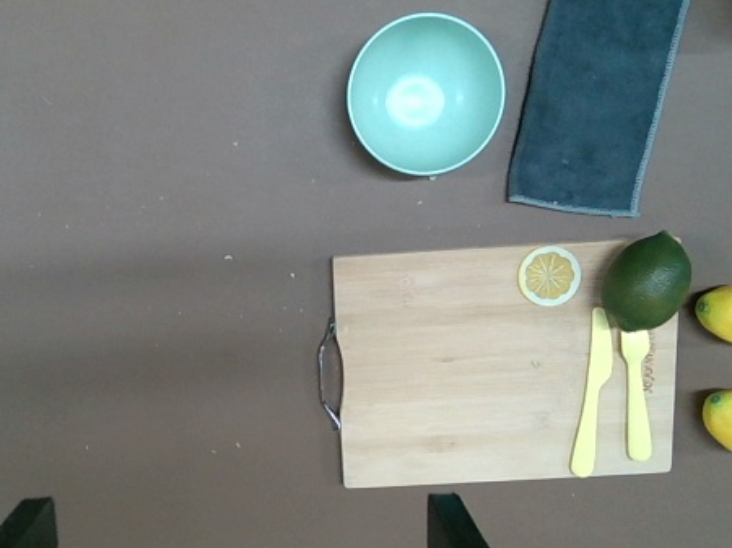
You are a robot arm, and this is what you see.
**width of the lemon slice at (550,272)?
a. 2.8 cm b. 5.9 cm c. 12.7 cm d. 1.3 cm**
b

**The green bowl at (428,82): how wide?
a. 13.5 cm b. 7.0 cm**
a

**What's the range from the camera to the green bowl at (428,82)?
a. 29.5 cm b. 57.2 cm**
b

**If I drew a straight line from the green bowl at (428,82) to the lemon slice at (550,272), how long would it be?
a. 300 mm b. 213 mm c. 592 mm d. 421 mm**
b

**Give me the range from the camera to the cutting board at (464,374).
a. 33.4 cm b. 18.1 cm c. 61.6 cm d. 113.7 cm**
c

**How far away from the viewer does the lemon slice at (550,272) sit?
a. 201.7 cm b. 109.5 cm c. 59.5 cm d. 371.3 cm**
c

